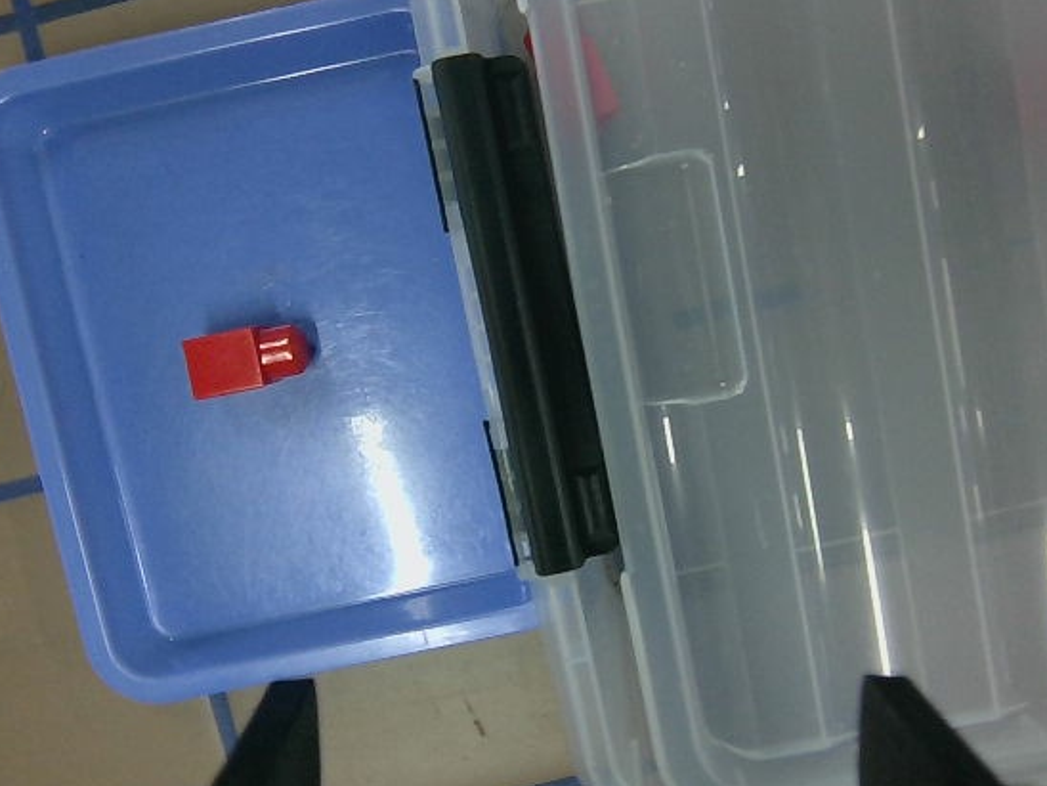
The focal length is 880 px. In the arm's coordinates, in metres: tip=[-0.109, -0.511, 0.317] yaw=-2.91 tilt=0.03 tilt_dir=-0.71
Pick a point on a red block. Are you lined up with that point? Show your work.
Red block: pixel (249, 356)
Going straight down, the gripper lands at: (569, 504)
Error right in the picture ≈ -0.156 m
Error up in the picture ≈ 0.043 m
Picture right, in the arm's axes = (cos(yaw), sin(yaw)) = (cos(-2.91), sin(-2.91)) = (-0.973, -0.230)
Picture up, in the arm's axes = (-sin(yaw), cos(yaw)) = (0.230, -0.973)
Move = error right · picture right + error up · picture up = -0.156 · (-0.973, -0.230) + 0.043 · (0.230, -0.973) = (0.162, -0.006) m
Target = tip + move = (-0.109, -0.511) + (0.162, -0.006) = (0.053, -0.517) m
Distance to move = √(0.162² + (-0.006)²) = 0.162 m
Lined up (within 0.02 m)? 0.162 ≥ 0.02, so no
